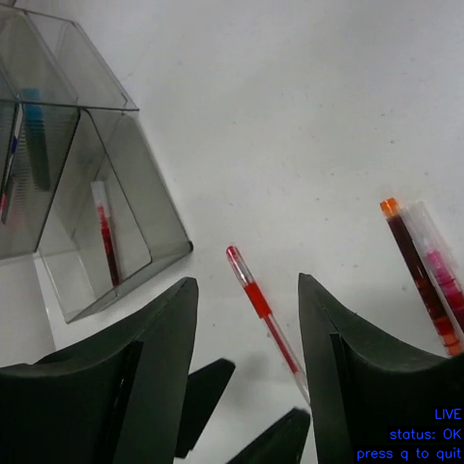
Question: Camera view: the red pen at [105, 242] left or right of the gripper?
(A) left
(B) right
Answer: (A) left

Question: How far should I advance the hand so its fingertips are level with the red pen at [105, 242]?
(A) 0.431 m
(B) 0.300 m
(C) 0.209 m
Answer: (C) 0.209 m

